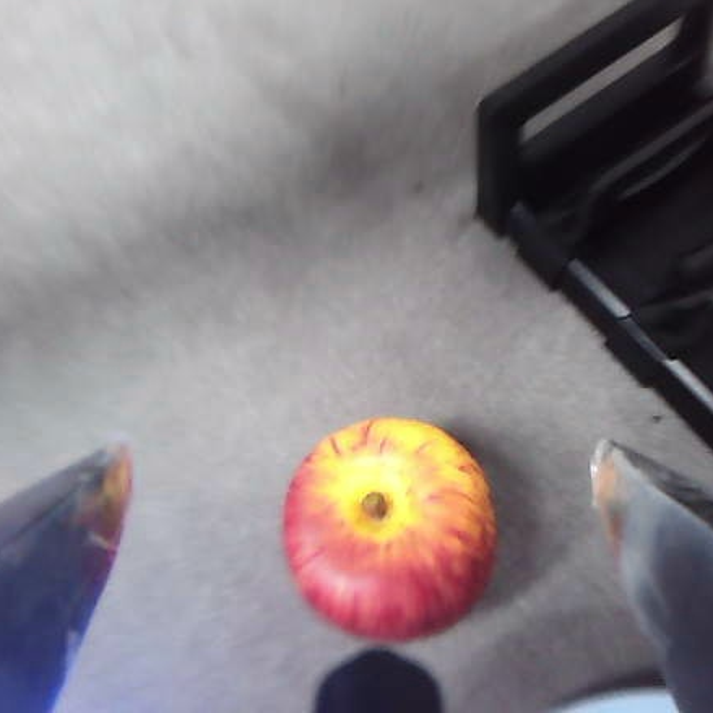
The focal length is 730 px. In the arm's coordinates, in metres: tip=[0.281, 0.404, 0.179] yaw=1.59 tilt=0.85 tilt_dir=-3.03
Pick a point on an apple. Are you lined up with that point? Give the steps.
Apple: at (387, 523)
Going straight down, the gripper lands at: (394, 550)
Offset right in the picture ≈ -0.002 m
Offset up in the picture ≈ 0.008 m
Picture right, in the arm's axes = (cos(yaw), sin(yaw)) = (cos(1.59), sin(1.59)) = (-0.019, 1.000)
Picture up, in the arm's axes = (-sin(yaw), cos(yaw)) = (-1.000, -0.019)
Move = offset right × picture right + offset up × picture up = -0.002 × (-0.019, 1.000) + 0.008 × (-1.000, -0.019) = (-0.008, -0.002) m
Goal = tip + move = (0.281, 0.404) + (-0.008, -0.002) = (0.273, 0.402) m
Distance to move = √((-0.008)² + (-0.002)²) = 0.008 m
Lined up (within 0.02 m)? 0.008 < 0.02, so yes
